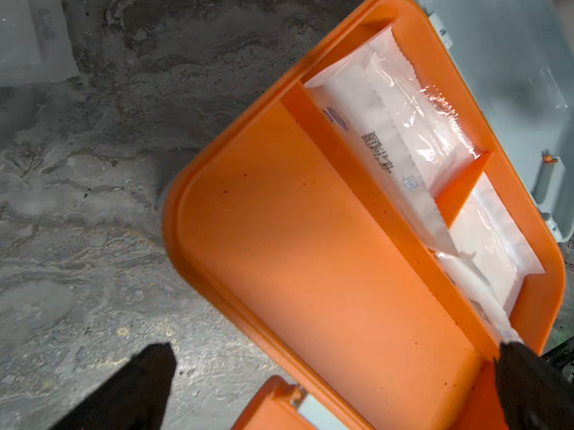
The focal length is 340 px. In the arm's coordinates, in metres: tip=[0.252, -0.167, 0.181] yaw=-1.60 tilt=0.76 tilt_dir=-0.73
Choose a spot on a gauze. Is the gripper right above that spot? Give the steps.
Gauze: at (391, 130)
Going straight down, the gripper lands at: (261, 307)
Error right in the image ≈ 0.048 m
Error up in the image ≈ 0.072 m
Image right, in the arm's axes = (cos(yaw), sin(yaw)) = (cos(-1.60), sin(-1.60)) = (-0.029, -1.000)
Image up, in the arm's axes = (-sin(yaw), cos(yaw)) = (1.000, -0.029)
Move = error right × image right + error up × image up = 0.048 × (-0.029, -1.000) + 0.072 × (1.000, -0.029) = (0.071, -0.050) m
Target = tip + move = (0.252, -0.167) + (0.071, -0.050) = (0.323, -0.217) m
Distance to move = √(0.071² + (-0.050)²) = 0.087 m
Lined up (within 0.02 m)? 0.087 ≥ 0.02, so no
